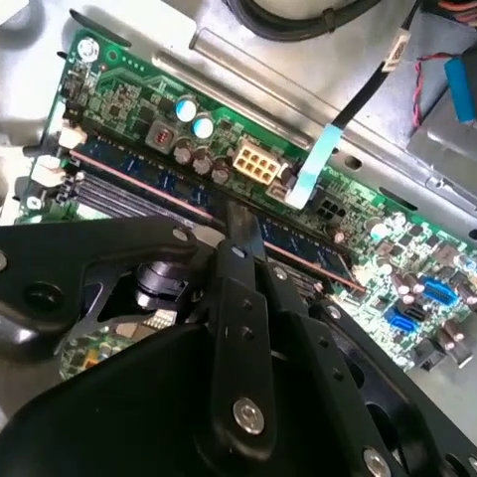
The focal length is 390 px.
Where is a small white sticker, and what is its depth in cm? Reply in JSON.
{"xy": [402, 37], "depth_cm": 14.1}
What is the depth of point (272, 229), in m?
0.175
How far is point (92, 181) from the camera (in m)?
0.171
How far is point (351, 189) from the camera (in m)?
0.183
